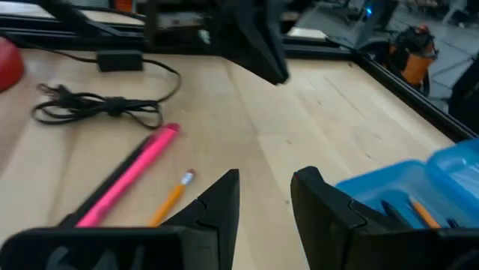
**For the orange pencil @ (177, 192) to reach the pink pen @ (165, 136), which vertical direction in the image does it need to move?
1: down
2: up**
2

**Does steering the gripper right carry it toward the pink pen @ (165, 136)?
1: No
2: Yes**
1

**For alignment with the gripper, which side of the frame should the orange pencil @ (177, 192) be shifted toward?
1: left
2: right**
2

